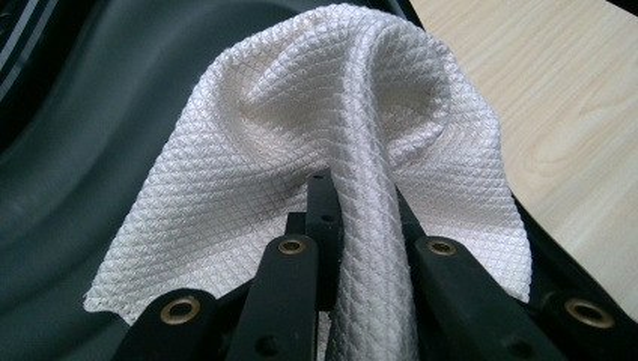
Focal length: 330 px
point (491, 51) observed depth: 34.3 centimetres.
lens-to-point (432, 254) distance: 7.2 centimetres.
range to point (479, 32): 35.3 centimetres.
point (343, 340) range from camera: 6.9 centimetres.
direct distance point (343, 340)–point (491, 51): 36.8 centimetres.
